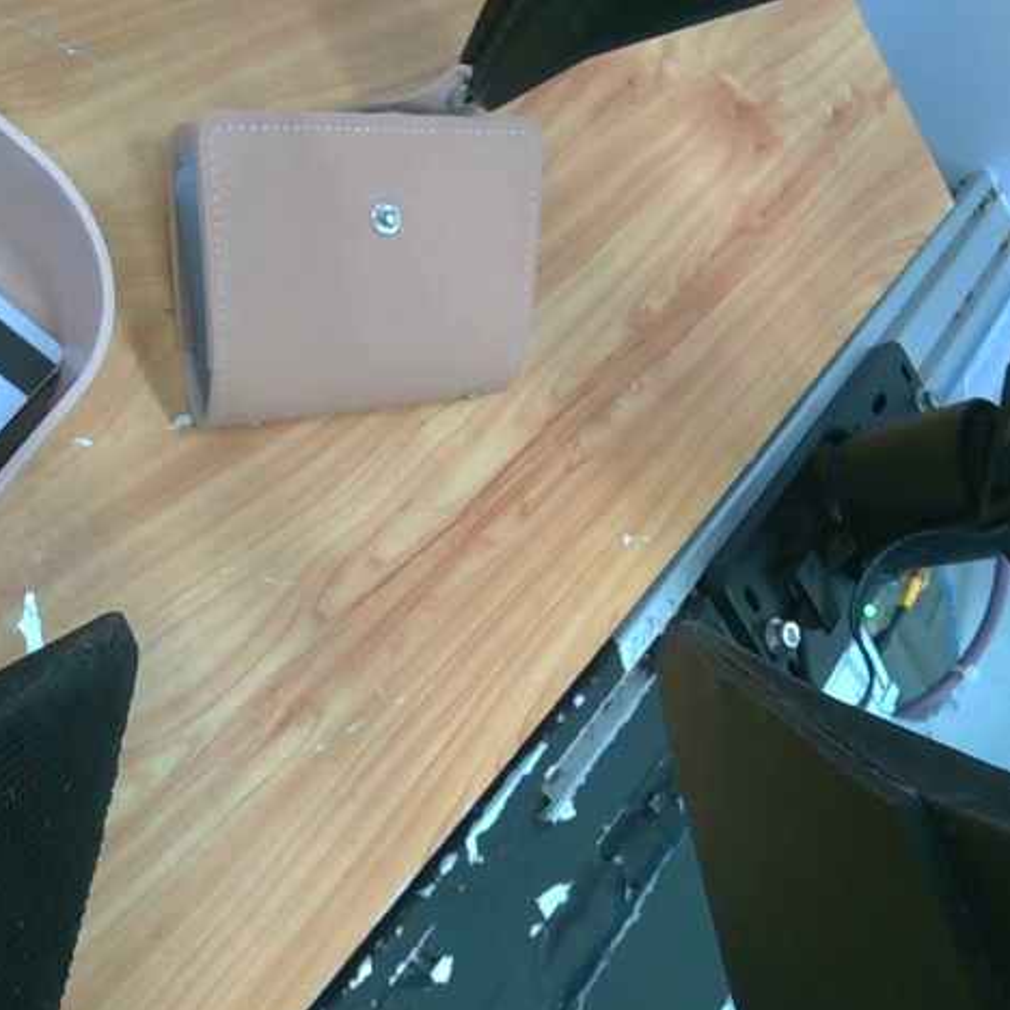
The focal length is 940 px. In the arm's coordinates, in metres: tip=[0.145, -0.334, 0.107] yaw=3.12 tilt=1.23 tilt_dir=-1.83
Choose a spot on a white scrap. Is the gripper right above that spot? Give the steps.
White scrap: pixel (26, 618)
Where the gripper would land: (179, 690)
Gap right in the picture ≈ -0.037 m
Gap up in the picture ≈ 0.013 m
Picture right, in the arm's axes = (cos(yaw), sin(yaw)) = (cos(3.12), sin(3.12)) = (-1.000, 0.022)
Picture up, in the arm's axes = (-sin(yaw), cos(yaw)) = (-0.022, -1.000)
Move = gap right * picture right + gap up * picture up = -0.037 * (-1.000, 0.022) + 0.013 * (-0.022, -1.000) = (0.037, -0.014) m
Goal = tip + move = (0.145, -0.334) + (0.037, -0.014) = (0.182, -0.348) m
Distance to move = sqrt(0.037^2 + (-0.014)^2) = 0.040 m
Lined up (within 0.02 m)? 0.040 >= 0.02, so no
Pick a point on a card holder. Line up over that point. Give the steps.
Card holder: pixel (357, 214)
Where the gripper would land: (179, 690)
Gap right in the picture ≈ 0.020 m
Gap up in the picture ≈ 0.118 m
Picture right, in the arm's axes = (cos(yaw), sin(yaw)) = (cos(3.12), sin(3.12)) = (-1.000, 0.022)
Picture up, in the arm's axes = (-sin(yaw), cos(yaw)) = (-0.022, -1.000)
Move = gap right * picture right + gap up * picture up = 0.020 * (-1.000, 0.022) + 0.118 * (-0.022, -1.000) = (-0.023, -0.118) m
Goal = tip + move = (0.145, -0.334) + (-0.023, -0.118) = (0.122, -0.452) m
Distance to move = sqrt((-0.023)^2 + (-0.118)^2) = 0.120 m
Lined up already (within 0.02 m)? 0.120 >= 0.02, so no
